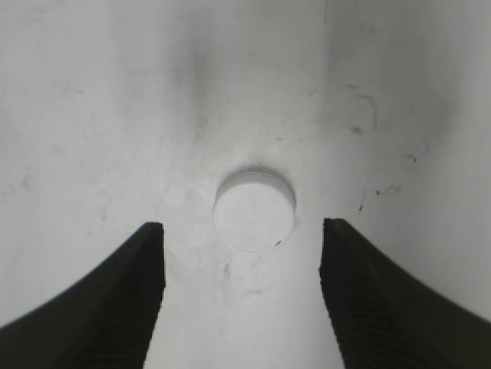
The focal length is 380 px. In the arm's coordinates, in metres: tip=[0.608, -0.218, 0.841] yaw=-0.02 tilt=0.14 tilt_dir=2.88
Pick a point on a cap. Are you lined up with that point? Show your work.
Cap: pixel (254, 211)
Where the gripper would land: (256, 183)
Gap right in the image: about -0.001 m
Gap up in the image: about -0.014 m
Image right, in the arm's axes = (cos(yaw), sin(yaw)) = (cos(-0.02), sin(-0.02)) = (1.000, -0.020)
Image up, in the arm's axes = (-sin(yaw), cos(yaw)) = (0.020, 1.000)
Move = gap right * image right + gap up * image up = -0.001 * (1.000, -0.020) + (-0.014) * (0.020, 1.000) = (-0.001, -0.014) m
Target = tip + move = (0.608, -0.218) + (-0.001, -0.014) = (0.607, -0.232) m
Distance to move = sqrt((-0.001)^2 + (-0.014)^2) = 0.014 m
Lined up (within 0.02 m)? 0.014 < 0.02, so yes
